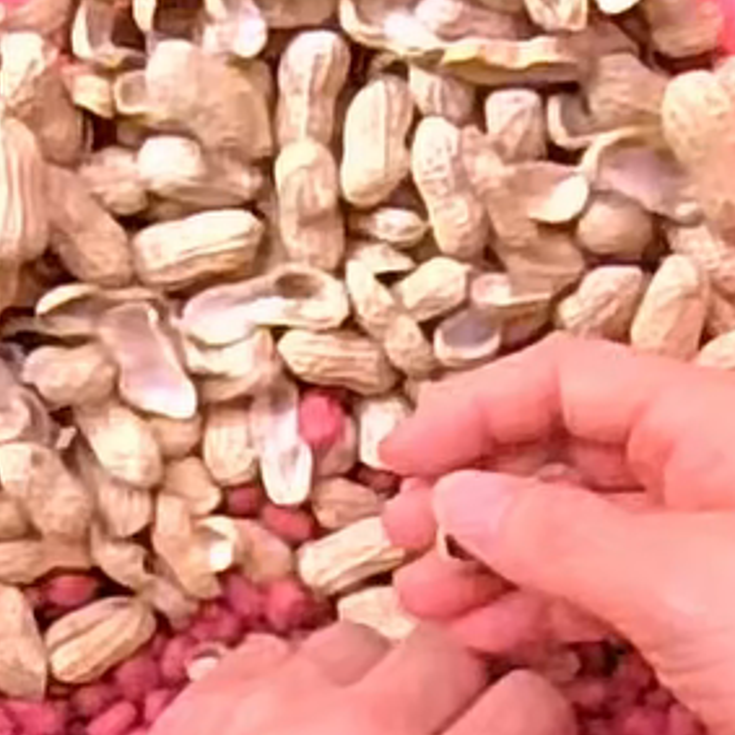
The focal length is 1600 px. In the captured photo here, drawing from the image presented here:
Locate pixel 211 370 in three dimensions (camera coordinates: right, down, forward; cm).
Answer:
(-3.2, 0.1, 33.4)

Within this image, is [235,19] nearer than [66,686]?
Yes

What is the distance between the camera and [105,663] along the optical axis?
13.70 inches

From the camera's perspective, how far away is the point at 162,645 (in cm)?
35.7

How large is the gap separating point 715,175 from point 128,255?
0.117 meters

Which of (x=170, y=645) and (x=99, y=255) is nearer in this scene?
(x=99, y=255)

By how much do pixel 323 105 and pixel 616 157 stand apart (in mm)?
59

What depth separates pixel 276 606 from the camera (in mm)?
351

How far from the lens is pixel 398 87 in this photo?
1.060 ft

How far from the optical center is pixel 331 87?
322 mm

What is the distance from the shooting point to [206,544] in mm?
345

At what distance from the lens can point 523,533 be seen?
0.286 m

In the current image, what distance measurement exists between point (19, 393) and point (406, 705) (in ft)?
0.337

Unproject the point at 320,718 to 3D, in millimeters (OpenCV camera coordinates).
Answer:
(-9, 65, 294)

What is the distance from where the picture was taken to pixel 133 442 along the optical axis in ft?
1.087

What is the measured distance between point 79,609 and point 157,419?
1.88 inches

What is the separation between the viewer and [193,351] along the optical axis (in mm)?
332

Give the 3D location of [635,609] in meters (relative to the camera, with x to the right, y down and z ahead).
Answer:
(0.045, 0.041, 0.267)

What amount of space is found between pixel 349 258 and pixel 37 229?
6.3 centimetres

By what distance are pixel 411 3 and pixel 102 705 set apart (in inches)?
6.44
